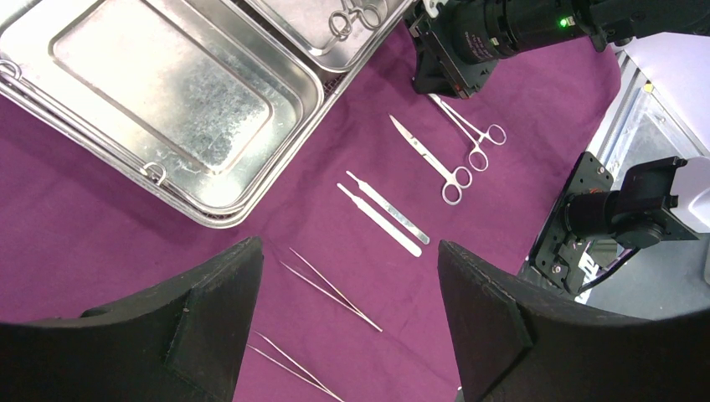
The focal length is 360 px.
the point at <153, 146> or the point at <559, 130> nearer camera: the point at <153, 146>
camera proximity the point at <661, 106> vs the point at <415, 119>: the point at <415, 119>
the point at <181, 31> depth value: 33.6 centimeters
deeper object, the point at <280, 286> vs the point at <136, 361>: the point at <280, 286>
